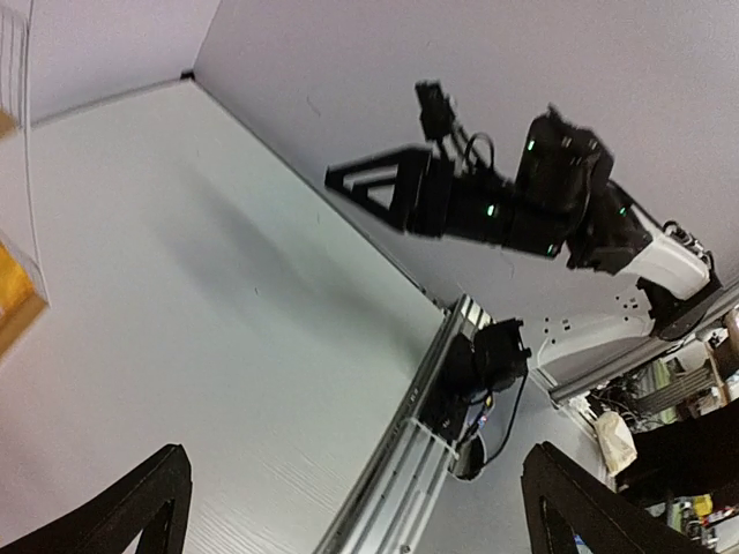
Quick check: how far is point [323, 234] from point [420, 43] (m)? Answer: 0.353 m
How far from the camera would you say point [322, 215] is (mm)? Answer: 688 mm
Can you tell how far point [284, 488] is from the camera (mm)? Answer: 391 mm
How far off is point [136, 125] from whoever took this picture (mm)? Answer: 566 mm
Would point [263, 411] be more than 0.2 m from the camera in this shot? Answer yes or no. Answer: yes
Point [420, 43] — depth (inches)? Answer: 20.9 in
